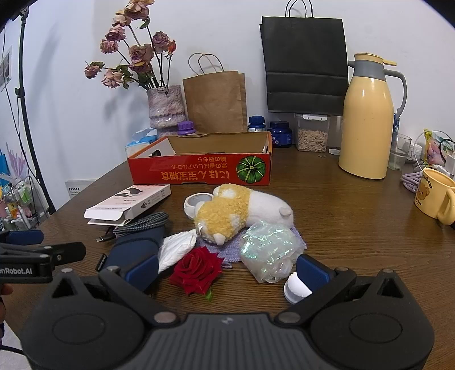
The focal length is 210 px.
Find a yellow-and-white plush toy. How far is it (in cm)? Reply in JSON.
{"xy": [236, 207], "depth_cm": 27.3}
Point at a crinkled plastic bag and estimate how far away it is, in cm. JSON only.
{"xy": [270, 249], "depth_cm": 20.2}
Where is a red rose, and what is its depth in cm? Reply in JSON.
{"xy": [195, 273], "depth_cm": 20.9}
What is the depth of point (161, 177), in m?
0.459
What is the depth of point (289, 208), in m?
0.277
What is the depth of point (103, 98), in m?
0.769
